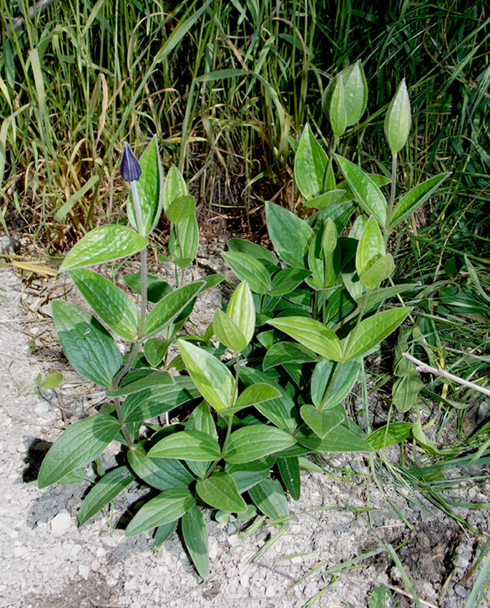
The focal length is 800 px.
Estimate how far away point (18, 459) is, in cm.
86.6
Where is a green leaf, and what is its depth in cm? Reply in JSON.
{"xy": [148, 189], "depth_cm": 68.6}
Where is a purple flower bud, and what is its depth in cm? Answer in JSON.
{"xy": [129, 165], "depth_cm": 61.2}
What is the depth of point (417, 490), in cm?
88.2
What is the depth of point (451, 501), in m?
0.869
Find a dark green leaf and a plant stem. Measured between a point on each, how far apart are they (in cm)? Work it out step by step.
Dark green leaf: pixel (86, 344), depth ≈ 76.4 cm
Plant stem: pixel (391, 195), depth ≈ 71.3 cm
Gap across the image ≈ 31.0 cm
Depth gap = 76.4 − 71.3 = 5.1 cm
Total distance = √(gap across the image² + depth gap²) = √(31.0² + 5.1²) = 31.4 cm
